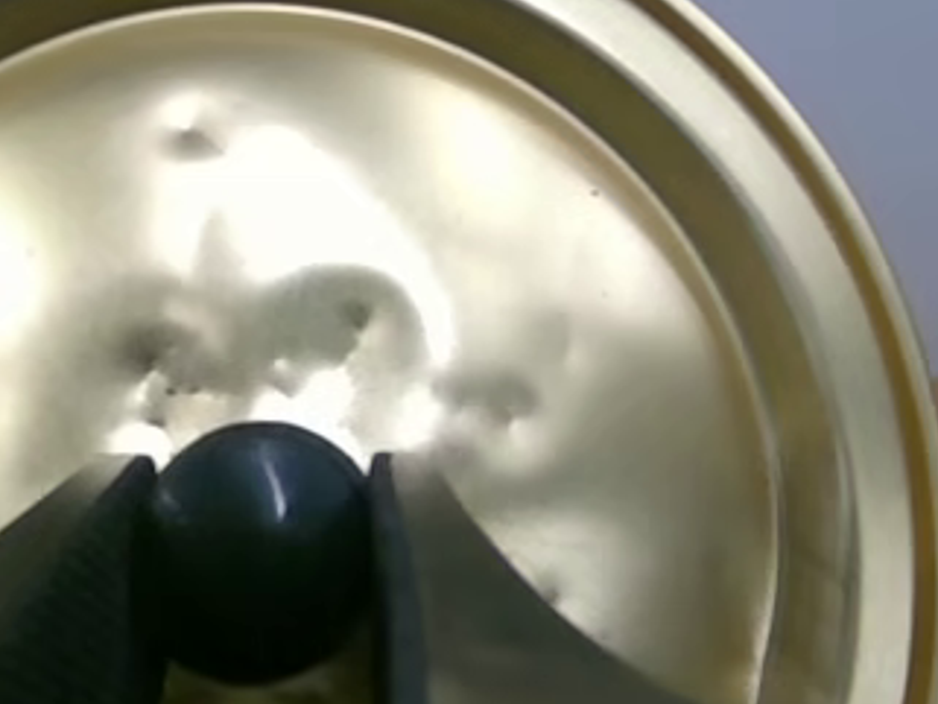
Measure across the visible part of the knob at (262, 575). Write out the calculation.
Actual size ≈ 2.7 cm
Edges: (254, 422), (268, 681)
Apparent size = √((268 - 254)² + (681 - 422)²) = 259 px
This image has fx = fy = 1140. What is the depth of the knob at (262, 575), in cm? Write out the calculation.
Distance = focal length × actual size / apparent size = 1140 × 2.7 / 259 = 11.9 cm
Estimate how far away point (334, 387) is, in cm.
14.4
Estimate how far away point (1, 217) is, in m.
0.145
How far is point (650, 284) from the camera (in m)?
0.151
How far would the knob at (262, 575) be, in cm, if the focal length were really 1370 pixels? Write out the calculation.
Distance = focal length × actual size / apparent size = 1370 × 2.7 / 259 = 14.3 cm
